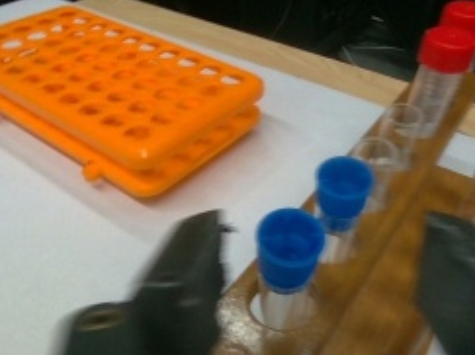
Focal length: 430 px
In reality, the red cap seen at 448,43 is 21 millimetres wide.
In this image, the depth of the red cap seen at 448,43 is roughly 164 millimetres.
